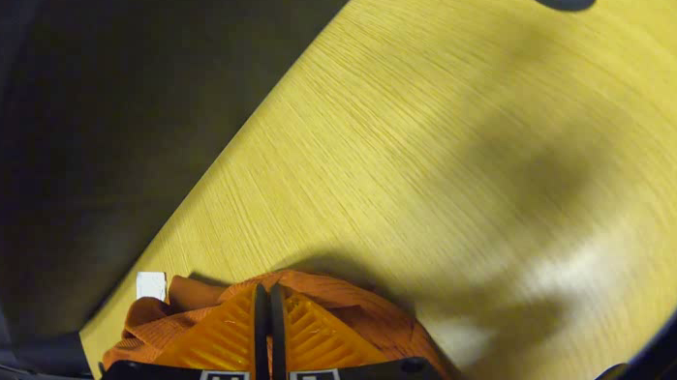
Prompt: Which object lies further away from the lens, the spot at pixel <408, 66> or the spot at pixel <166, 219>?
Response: the spot at pixel <166, 219>

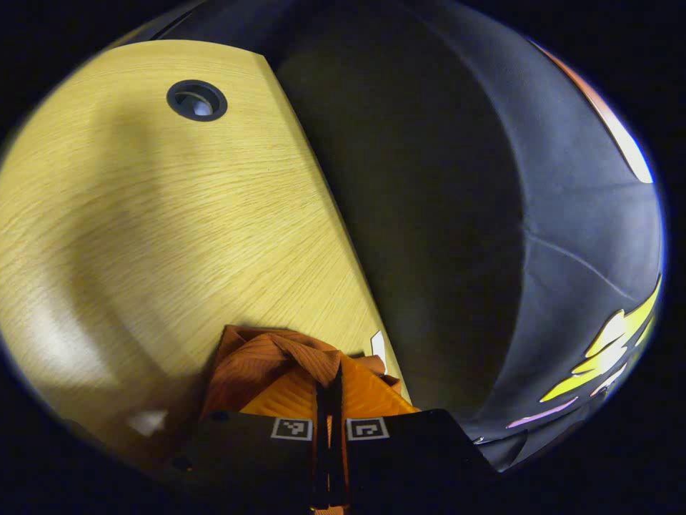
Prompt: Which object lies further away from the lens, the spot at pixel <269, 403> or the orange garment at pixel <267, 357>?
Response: the orange garment at pixel <267, 357>

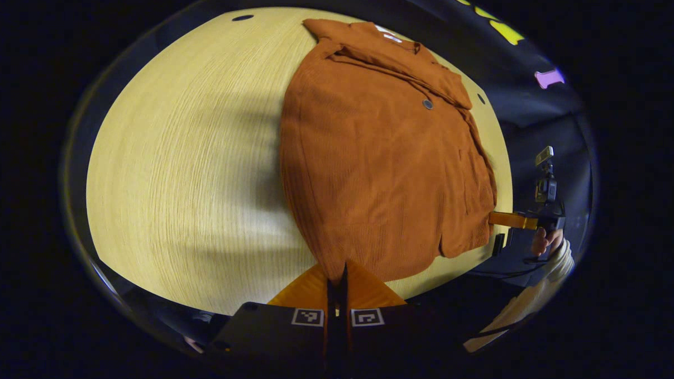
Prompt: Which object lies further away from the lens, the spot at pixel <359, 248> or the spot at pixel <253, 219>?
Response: the spot at pixel <359, 248>

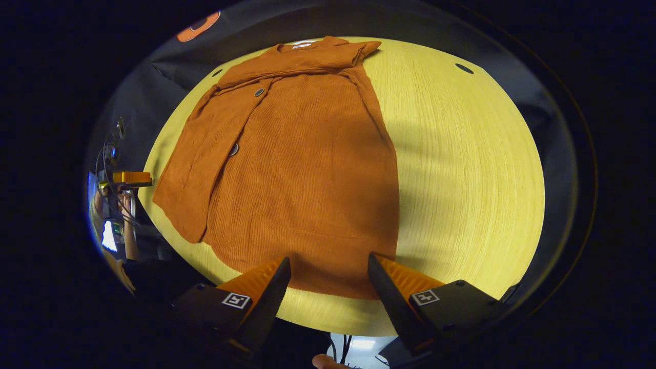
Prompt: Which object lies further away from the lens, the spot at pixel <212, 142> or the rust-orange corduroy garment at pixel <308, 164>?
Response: the spot at pixel <212, 142>

